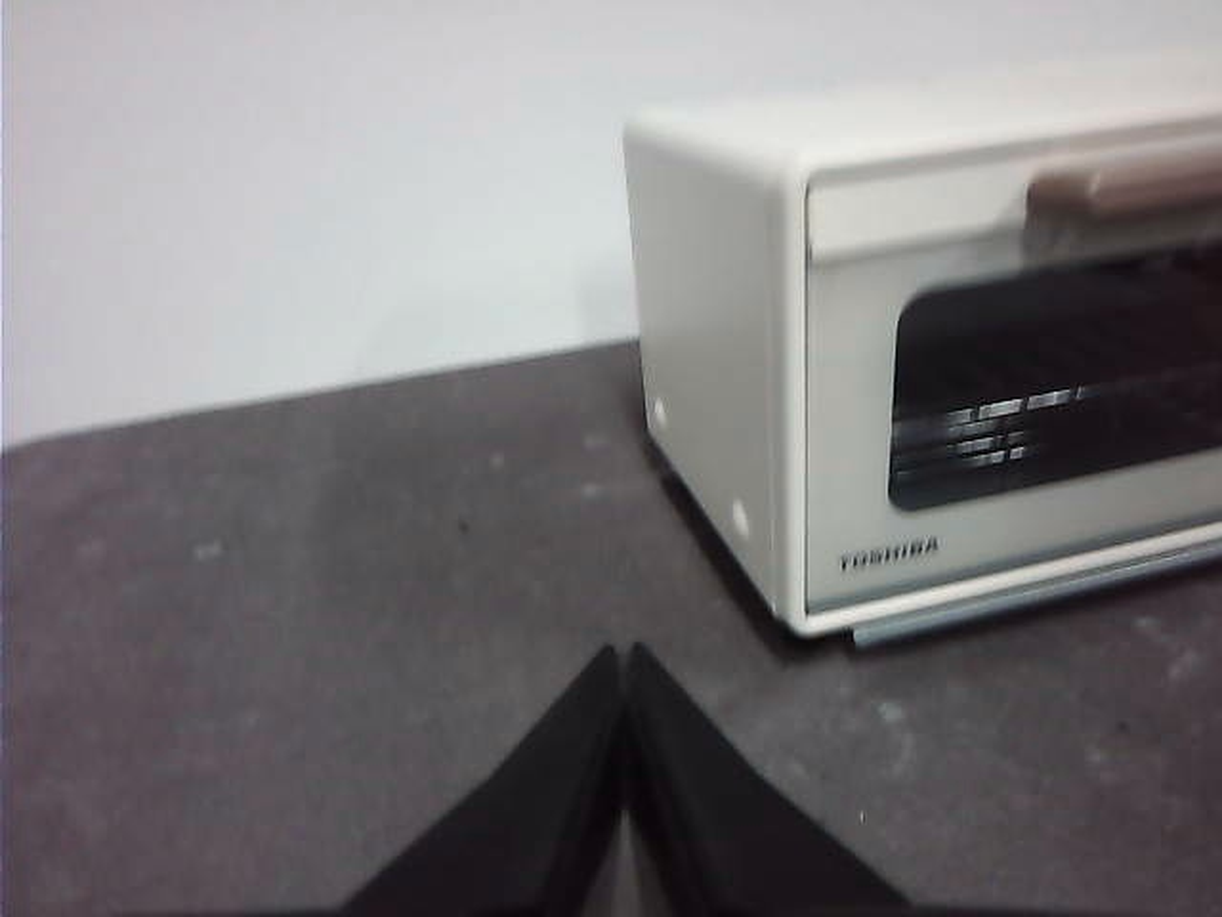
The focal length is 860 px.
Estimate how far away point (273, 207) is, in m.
0.653
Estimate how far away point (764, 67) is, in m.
0.690
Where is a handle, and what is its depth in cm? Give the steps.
Location: (1148, 186)
Endpoints: (1122, 164), (1129, 217)
Size in the image = sqrt((1129 - 1122)^2 + (217 - 164)^2) = 53 px
Actual size ≈ 1.5 cm
Depth = focal length * actual size / size in the image = 860 * 1.5 / 53 = 24.3 cm
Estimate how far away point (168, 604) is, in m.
0.448
